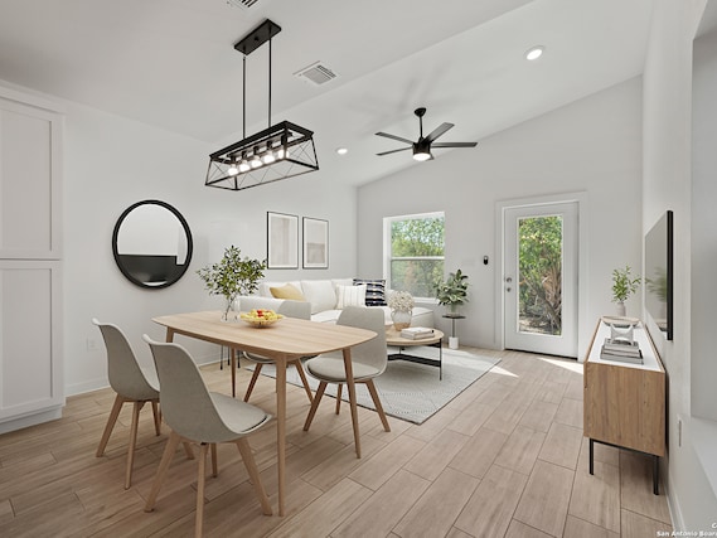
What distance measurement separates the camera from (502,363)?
424cm

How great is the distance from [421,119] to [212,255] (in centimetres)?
302

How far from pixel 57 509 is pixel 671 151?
3.65m

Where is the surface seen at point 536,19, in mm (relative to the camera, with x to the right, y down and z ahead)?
(1459, -2047, 2849)

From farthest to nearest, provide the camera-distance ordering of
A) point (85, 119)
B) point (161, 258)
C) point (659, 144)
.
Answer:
point (161, 258)
point (85, 119)
point (659, 144)

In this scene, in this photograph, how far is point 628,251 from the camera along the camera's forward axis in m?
4.03

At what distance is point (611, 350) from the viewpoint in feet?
6.97

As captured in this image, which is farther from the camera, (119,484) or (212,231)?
(212,231)

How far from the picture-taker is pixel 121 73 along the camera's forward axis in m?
2.81

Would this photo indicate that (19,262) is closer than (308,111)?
Yes

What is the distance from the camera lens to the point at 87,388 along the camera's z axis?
3328 millimetres

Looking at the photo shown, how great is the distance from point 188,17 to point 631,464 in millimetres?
3956

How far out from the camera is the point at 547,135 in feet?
14.8

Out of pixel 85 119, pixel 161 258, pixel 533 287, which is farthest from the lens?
pixel 533 287

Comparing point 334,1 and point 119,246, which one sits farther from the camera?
point 119,246

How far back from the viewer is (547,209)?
4.56 meters

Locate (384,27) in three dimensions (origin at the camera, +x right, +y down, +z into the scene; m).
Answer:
(0.19, -1.78, 2.56)

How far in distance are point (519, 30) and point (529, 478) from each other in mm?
3398

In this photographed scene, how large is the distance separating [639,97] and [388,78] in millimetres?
2963

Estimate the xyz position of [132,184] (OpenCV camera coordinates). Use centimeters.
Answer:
(-230, -86, 358)

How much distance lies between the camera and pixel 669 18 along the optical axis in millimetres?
2048

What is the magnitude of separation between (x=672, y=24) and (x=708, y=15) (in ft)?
3.41

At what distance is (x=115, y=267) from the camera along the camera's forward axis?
3485mm
